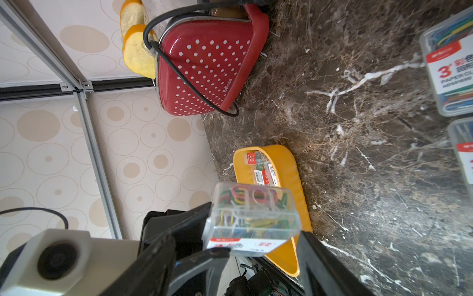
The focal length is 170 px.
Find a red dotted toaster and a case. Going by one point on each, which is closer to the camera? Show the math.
Red dotted toaster: pixel (209, 68), depth: about 31.0 cm
Case: pixel (250, 217), depth: about 9.2 cm
Compare the depths: 9.2 < 31.0
Closer: case
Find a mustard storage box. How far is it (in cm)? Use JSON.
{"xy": [289, 164], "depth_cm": 30.5}
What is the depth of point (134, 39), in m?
0.269
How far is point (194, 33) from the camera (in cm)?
24.5
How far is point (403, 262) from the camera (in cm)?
21.0
